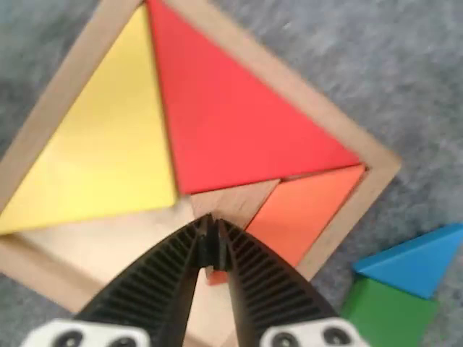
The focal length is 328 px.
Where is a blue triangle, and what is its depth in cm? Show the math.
Position in the image: (416, 260)
Edges: (406, 241), (429, 298)
Size in the image = √((429 - 406)² + (298 - 241)²) = 61 px
Real size ≈ 2.6 cm
Distance from the camera = focal length × real size / size in the image = 328 × 2.6 / 61 = 14.0 cm
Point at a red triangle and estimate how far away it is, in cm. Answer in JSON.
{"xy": [231, 123], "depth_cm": 11.5}
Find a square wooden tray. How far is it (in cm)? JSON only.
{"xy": [380, 168], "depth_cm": 12.3}
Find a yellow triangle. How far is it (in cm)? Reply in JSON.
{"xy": [108, 145], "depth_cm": 11.5}
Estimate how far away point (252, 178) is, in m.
0.118
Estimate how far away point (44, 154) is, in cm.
11.5
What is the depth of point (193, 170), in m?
0.117
